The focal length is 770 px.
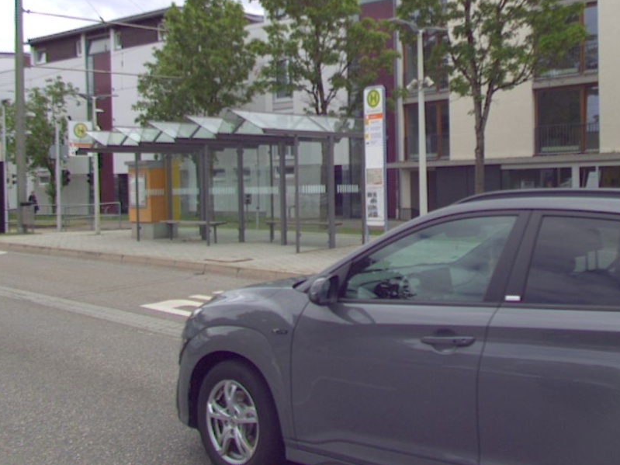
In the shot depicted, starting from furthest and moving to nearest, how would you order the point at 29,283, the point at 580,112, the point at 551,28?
1. the point at 580,112
2. the point at 551,28
3. the point at 29,283

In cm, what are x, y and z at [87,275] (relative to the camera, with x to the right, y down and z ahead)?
(-417, 77, 1482)

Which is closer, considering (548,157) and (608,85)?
(608,85)

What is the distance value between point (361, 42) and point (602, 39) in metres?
8.20

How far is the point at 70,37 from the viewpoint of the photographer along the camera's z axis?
152ft

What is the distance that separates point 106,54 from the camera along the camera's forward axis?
4767 centimetres

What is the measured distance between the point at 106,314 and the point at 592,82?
68.5ft

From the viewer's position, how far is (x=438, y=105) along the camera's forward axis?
31.3 metres

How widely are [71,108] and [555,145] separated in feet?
99.4

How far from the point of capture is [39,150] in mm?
44230

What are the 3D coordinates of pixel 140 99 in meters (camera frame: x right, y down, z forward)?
(-9.40, -7.23, 43.42)

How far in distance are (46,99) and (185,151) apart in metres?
32.4

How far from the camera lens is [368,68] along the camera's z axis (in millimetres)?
28068

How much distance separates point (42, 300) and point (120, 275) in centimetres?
252

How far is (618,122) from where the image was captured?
83.5 feet

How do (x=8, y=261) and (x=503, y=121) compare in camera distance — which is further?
(x=503, y=121)

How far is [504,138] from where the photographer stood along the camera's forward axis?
28.8m

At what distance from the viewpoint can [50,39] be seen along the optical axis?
48.2 meters

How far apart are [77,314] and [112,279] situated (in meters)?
3.44

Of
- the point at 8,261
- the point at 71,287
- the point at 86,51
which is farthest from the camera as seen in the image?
the point at 86,51

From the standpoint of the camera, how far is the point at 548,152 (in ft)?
91.2

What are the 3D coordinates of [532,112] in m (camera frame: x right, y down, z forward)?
(8.22, -4.28, 28.00)

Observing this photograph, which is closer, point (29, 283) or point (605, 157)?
point (29, 283)
